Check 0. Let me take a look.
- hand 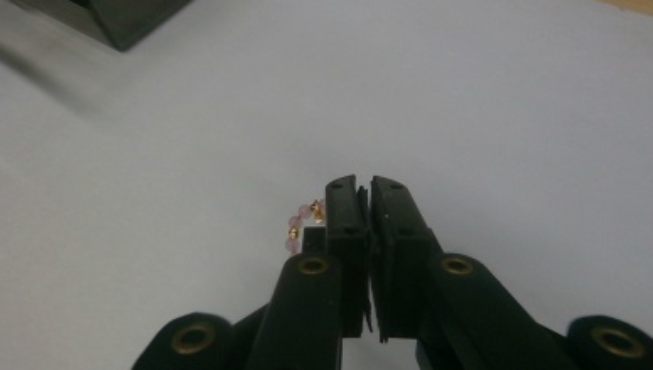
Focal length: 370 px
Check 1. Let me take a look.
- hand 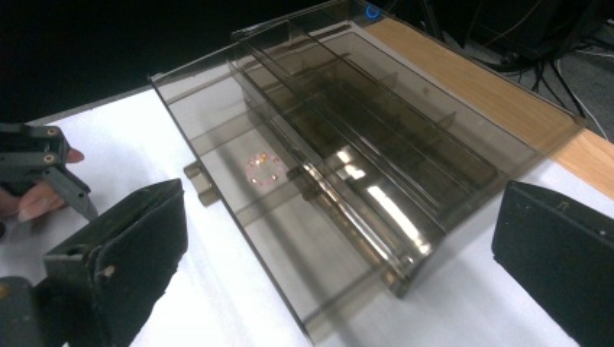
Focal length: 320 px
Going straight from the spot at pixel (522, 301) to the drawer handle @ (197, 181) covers 243 millimetres.
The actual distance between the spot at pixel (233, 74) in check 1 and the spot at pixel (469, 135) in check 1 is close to 214 millimetres.
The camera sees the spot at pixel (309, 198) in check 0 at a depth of 178 millimetres.
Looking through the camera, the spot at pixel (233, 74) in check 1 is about 291 millimetres away.
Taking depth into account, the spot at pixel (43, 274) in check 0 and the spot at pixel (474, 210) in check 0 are 200 millimetres apart.
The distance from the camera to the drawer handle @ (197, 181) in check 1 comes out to 201 millimetres.
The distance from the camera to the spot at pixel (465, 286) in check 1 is 234 millimetres.
